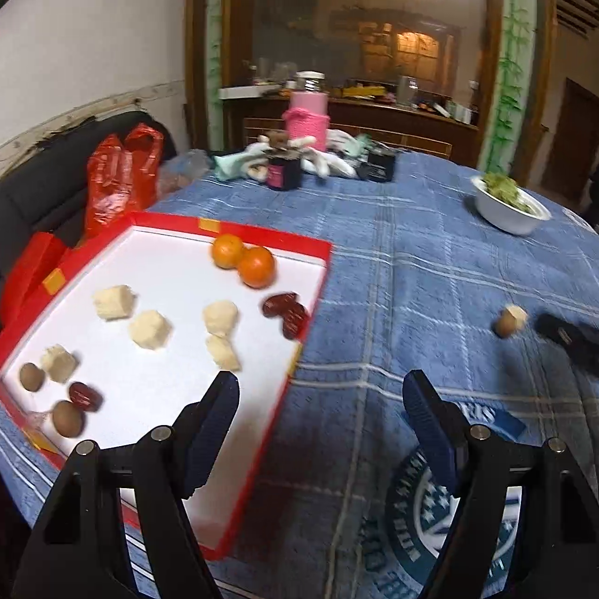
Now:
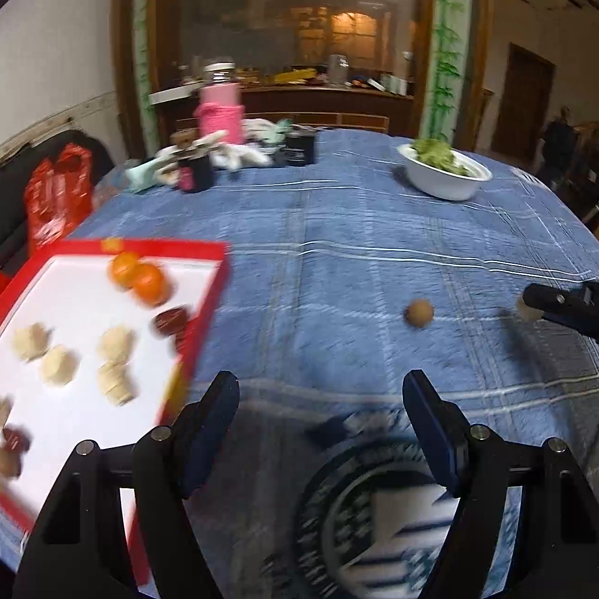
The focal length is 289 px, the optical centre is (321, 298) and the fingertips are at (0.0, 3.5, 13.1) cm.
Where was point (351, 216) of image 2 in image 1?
[431, 236]
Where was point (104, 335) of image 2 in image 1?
[210, 308]
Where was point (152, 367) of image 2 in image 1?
[258, 344]
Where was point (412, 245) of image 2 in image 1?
[482, 270]
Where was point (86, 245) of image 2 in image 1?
[179, 221]
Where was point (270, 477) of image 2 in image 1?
[370, 450]
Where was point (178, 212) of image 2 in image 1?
[268, 207]
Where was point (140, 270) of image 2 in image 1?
[247, 253]
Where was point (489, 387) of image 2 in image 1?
[539, 396]
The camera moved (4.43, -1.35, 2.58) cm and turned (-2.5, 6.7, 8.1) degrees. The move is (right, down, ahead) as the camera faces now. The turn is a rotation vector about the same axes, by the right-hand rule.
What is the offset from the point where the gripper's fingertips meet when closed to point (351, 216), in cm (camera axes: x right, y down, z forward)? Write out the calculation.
In image 1: (431, 236)
Lens distortion: too large to triangulate
Depth by eye ≈ 27.9 cm
Right of the camera ≈ 3.0 cm
Down from the camera ≈ -8.2 cm
Offset = (right, down, depth) - fingertips = (3.0, -8.2, 27.9) - (0.0, 3.5, 13.1) = (3.0, -11.7, 14.8) cm
Between the fingers? no
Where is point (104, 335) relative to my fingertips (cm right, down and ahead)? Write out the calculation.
In image 1: (210, 308)
Lens distortion: too large to triangulate
Depth by eye ≈ 14.4 cm
Right of the camera ≈ -13.7 cm
Down from the camera ≈ 2.3 cm
Offset = (right, down, depth) - fingertips = (-13.7, 2.3, 14.4) - (0.0, 3.5, 13.1) = (-13.7, -1.2, 1.3) cm
Between the fingers? no
